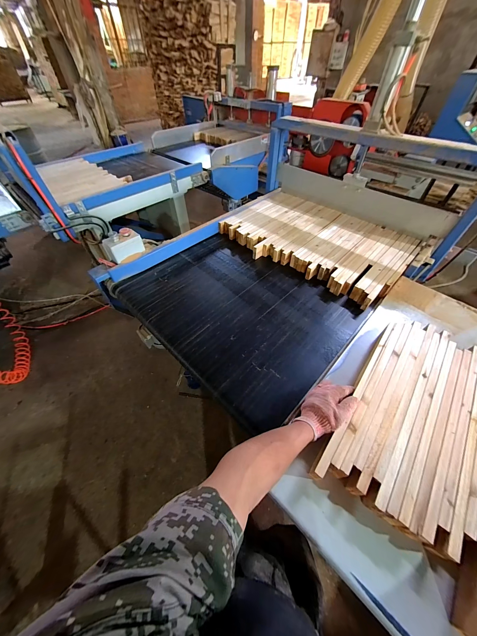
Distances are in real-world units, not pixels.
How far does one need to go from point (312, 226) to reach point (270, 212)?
232mm

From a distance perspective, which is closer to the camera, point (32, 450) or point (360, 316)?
point (360, 316)

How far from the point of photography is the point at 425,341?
63.4cm

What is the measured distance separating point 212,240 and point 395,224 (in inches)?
33.55

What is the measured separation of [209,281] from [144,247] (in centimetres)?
31.3

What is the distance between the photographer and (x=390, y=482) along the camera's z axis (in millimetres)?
433

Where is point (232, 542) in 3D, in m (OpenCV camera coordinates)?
(-0.007, 0.244, 0.242)

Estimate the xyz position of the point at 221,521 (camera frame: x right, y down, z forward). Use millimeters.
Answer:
(-19, 227, 248)

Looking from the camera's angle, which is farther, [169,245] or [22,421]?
[22,421]

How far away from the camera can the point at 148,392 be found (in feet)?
4.98

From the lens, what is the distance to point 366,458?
1.504ft

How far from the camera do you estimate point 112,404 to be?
1.46 metres

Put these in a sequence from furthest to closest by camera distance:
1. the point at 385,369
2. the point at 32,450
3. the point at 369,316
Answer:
the point at 32,450, the point at 369,316, the point at 385,369

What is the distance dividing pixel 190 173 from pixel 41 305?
1735 millimetres

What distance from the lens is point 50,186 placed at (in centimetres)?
129.0

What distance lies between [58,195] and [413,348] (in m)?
1.83

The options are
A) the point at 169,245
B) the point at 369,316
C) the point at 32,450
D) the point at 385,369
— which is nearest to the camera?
the point at 385,369

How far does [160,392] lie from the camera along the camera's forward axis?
4.949 ft

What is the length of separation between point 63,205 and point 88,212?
0.13 m

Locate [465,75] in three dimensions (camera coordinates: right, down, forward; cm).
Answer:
(161.1, -172.4, 158.1)

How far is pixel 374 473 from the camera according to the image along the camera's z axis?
17.45 inches

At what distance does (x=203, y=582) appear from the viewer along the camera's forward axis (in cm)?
20.9
